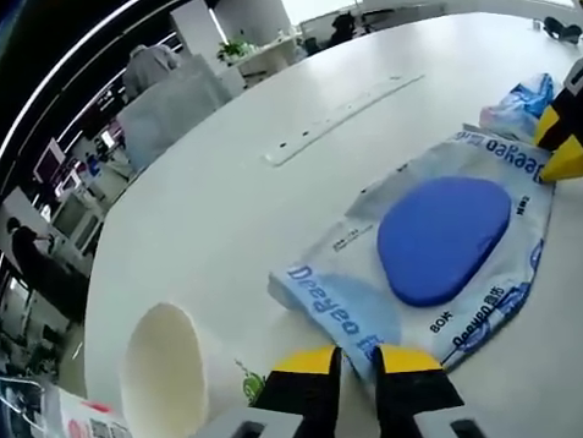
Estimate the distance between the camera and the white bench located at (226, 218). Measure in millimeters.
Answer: 285 mm
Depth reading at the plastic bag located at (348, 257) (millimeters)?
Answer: 160 mm
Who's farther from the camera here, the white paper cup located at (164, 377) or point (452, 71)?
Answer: point (452, 71)
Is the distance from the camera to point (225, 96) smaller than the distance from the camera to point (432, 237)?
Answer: no
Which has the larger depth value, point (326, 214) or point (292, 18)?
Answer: point (292, 18)
